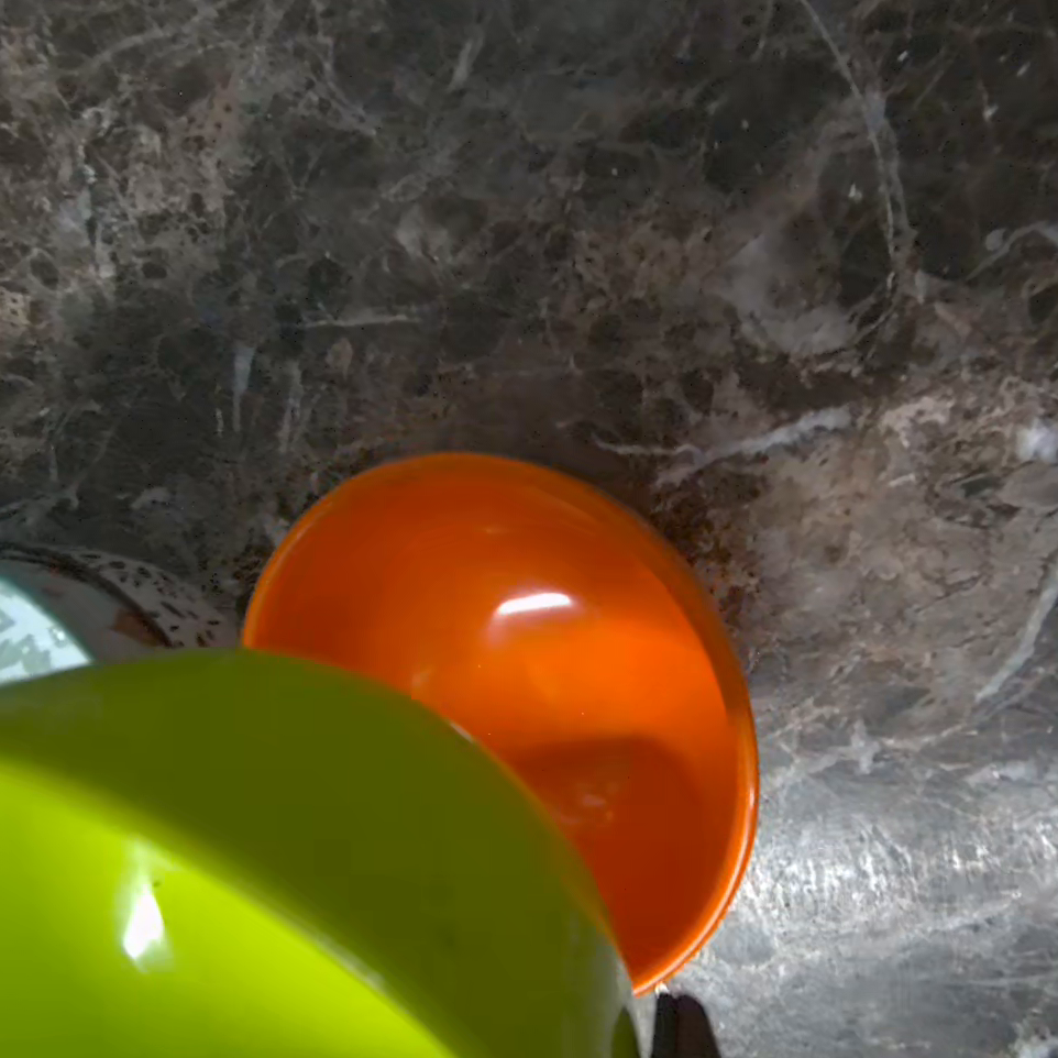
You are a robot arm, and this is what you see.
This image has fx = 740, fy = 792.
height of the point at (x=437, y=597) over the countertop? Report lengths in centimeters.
Approx. 3.2 cm
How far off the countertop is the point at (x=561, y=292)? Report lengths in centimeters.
Approx. 0.0 cm
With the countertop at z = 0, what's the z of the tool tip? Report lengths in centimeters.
Approx. 10.5 cm
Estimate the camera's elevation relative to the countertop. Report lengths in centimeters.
Approx. 18.2 cm
